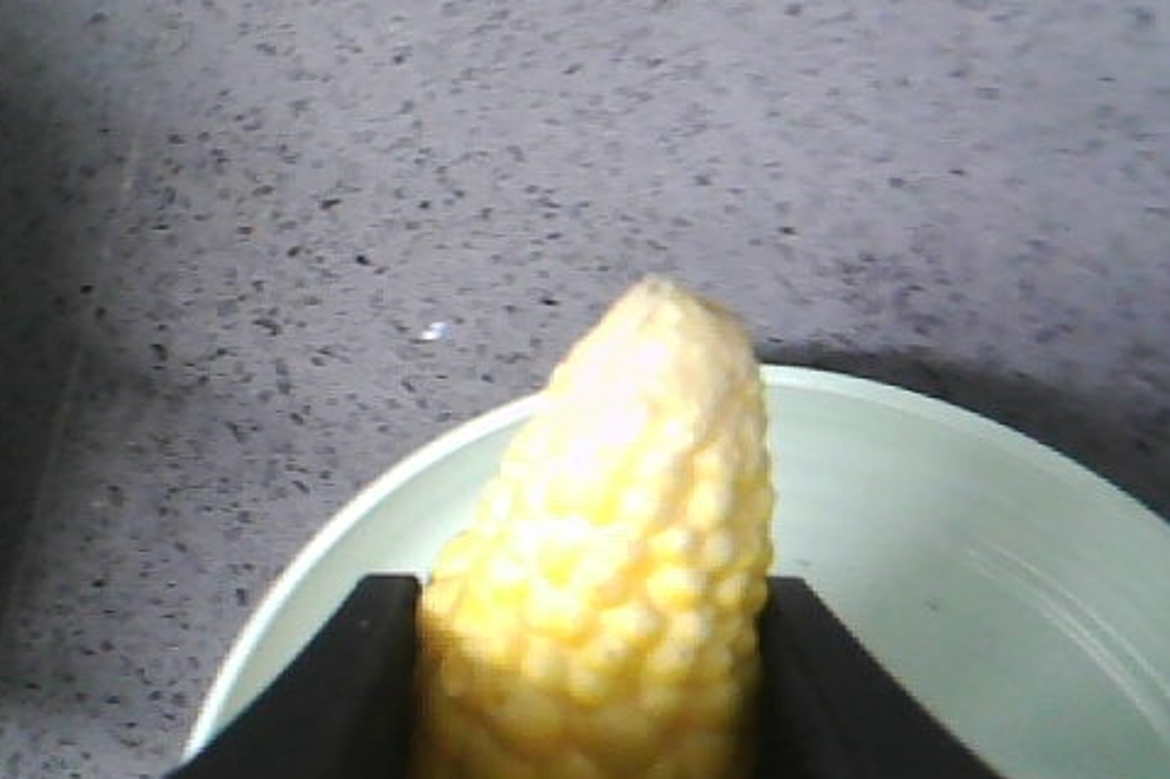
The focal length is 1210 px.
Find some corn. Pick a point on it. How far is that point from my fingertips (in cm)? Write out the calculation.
Where the fingertips would meet: at (588, 666), depth ≈ 12.0 cm
Corn: at (585, 682), depth ≈ 9.9 cm
Forward = object depth - fingertip depth = 9.9 - 12.0 = -2.1 cm
Right of the fingertips ≈ 0.0 cm
Down from the fingertips ≈ -0.4 cm
Straight-line distance = sqrt(forward^2 + right^2 + down^2) = sqrt((-2.1)^2 + 0.0^2 + (-0.4)^2) = 2.1 cm
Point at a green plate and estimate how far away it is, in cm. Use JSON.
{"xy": [1053, 621], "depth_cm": 18.2}
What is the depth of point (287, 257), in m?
0.252
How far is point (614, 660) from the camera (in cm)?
9.9
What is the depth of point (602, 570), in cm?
10.0
